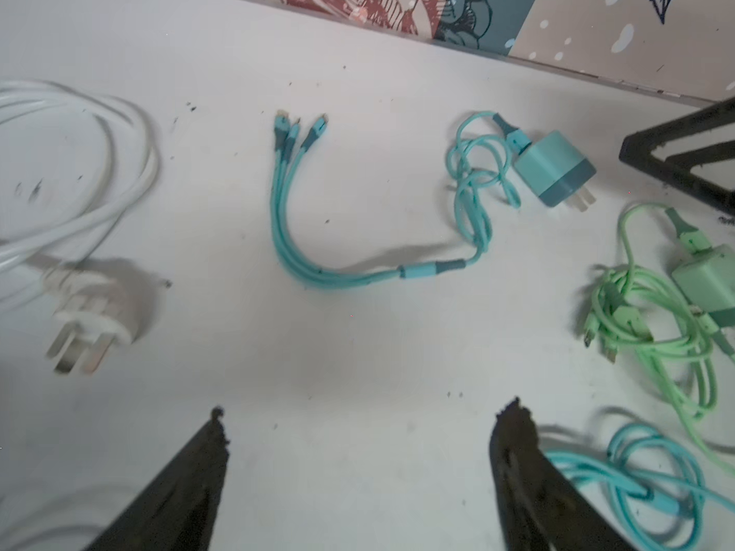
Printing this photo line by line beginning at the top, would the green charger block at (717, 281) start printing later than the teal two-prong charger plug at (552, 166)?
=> Yes.
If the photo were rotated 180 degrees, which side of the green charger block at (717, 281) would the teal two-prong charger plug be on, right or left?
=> Right.
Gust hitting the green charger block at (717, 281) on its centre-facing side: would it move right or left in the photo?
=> Right.
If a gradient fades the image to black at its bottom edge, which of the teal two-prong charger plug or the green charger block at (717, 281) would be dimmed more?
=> The green charger block.
